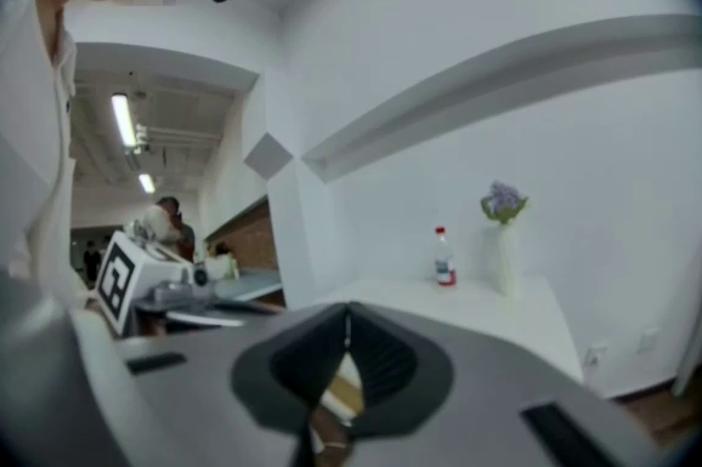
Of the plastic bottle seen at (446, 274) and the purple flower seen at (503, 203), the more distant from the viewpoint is the plastic bottle.
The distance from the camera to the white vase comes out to 388mm.
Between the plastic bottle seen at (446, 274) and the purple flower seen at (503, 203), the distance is 274mm.
